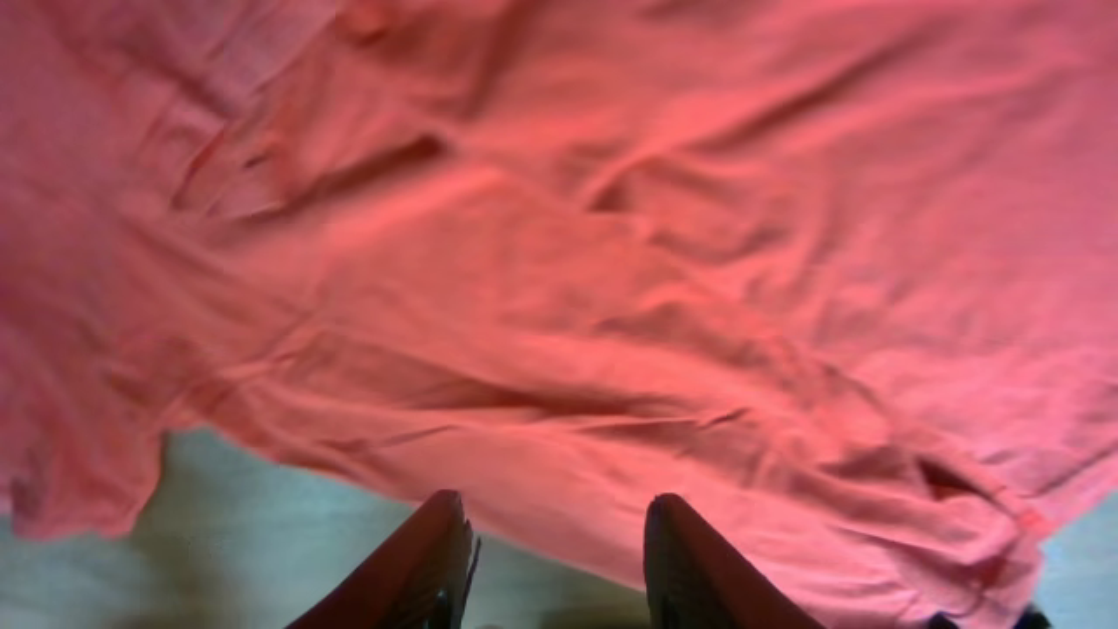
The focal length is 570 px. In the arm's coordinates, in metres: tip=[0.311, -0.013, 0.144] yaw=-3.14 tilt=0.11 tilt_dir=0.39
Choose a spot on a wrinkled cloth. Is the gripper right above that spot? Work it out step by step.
Wrinkled cloth: pixel (612, 262)
Where the gripper would land: (594, 230)
Offset right in the picture: about 0.008 m
Offset up in the picture: about -0.013 m
Picture right, in the arm's axes = (cos(yaw), sin(yaw)) = (cos(-3.14), sin(-3.14)) = (-1.000, -0.002)
Picture up, in the arm's axes = (-sin(yaw), cos(yaw)) = (0.002, -1.000)
Move = offset right * picture right + offset up * picture up = 0.008 * (-1.000, -0.002) + (-0.013) * (0.002, -1.000) = (-0.008, 0.013) m
New position = tip + move = (0.311, -0.013) + (-0.008, 0.013) = (0.303, 0.000) m
Length of the move = sqrt((-0.008)^2 + 0.013^2) = 0.015 m
Lined up (within 0.02 m)? 0.015 < 0.02, so yes
